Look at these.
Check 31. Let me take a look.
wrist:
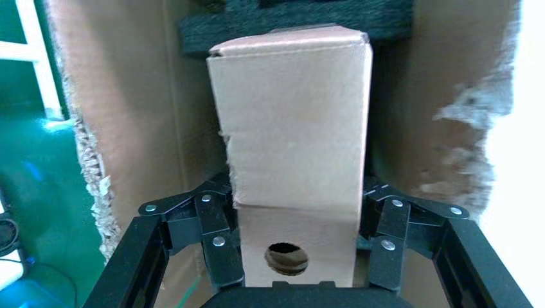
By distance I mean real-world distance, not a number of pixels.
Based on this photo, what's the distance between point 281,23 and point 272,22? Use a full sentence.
Taking depth into account, point 281,23 and point 272,22 are 1.0 centimetres apart.

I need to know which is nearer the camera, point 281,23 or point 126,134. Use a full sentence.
The nearer to the camera, of point 281,23 and point 126,134, is point 126,134.

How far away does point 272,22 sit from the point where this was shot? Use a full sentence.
Relative to the camera, point 272,22 sits at a depth of 30.2 centimetres.

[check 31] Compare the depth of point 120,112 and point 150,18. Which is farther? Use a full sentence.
Between point 120,112 and point 150,18, the more distant from the lens is point 150,18.

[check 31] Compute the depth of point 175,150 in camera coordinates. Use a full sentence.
The image puts point 175,150 at a depth of 33.7 centimetres.

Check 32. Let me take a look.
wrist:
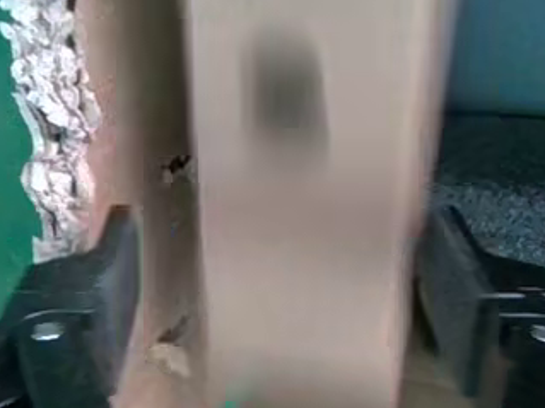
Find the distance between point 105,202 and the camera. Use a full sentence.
The camera sees point 105,202 at a depth of 16.9 centimetres.

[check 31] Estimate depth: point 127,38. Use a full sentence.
Measured from the camera, point 127,38 is 25.5 centimetres away.

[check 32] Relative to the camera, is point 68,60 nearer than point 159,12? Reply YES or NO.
YES

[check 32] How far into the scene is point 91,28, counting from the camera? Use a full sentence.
The estimated depth of point 91,28 from the camera is 15.7 centimetres.

